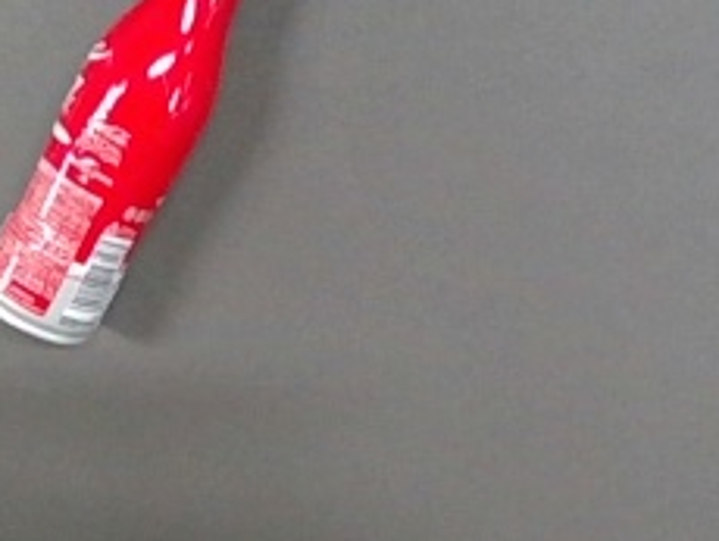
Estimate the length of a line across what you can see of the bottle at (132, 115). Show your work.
Actual span ≈ 5.1 cm
Opposite edges: (73, 85), (193, 146)
Span in the image = sqrt((193 - 73)^2 + (146 - 85)^2) = 135 px
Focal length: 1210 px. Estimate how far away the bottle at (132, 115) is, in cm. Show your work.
Depth = focal length * actual span / span in the image = 1210 * 5.1 / 135 = 45.7 cm
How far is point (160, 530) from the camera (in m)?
0.56
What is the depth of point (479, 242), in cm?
50.7
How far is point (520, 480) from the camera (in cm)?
53.4
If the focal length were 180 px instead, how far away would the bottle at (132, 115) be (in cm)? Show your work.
Depth = focal length * actual span / span in the image = 180 * 5.1 / 135 = 6.8 cm
